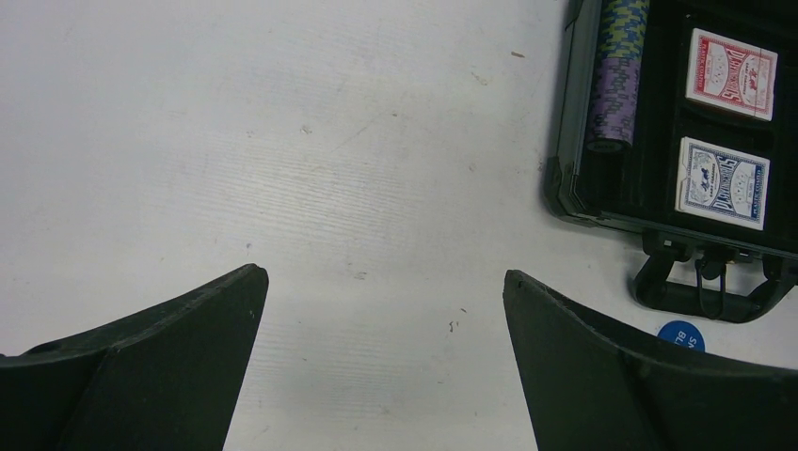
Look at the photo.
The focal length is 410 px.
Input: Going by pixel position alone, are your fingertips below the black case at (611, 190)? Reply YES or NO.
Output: YES.
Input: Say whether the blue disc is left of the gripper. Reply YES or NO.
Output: NO.
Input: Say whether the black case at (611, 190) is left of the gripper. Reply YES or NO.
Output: NO.
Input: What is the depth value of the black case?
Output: 335 mm.
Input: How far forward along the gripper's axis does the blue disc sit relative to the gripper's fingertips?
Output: 79 mm.
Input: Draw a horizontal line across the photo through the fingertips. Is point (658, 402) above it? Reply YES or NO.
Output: NO.
